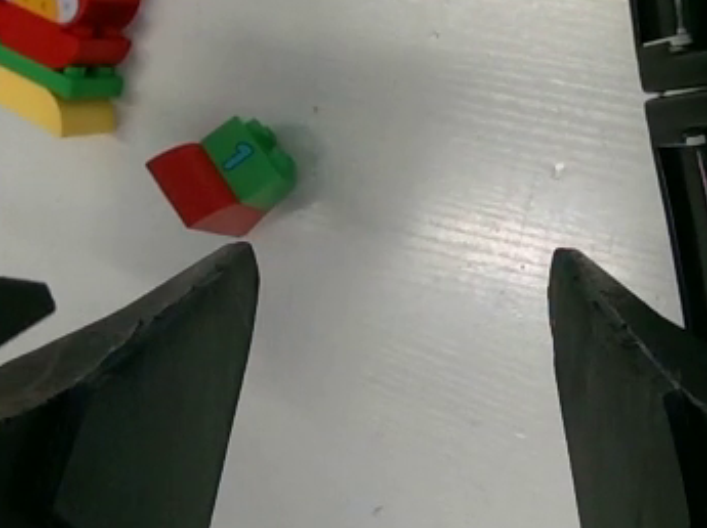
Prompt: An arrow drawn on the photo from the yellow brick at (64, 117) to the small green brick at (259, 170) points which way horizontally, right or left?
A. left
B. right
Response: B.

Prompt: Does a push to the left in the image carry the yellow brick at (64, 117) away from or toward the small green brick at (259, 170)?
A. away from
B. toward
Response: A.

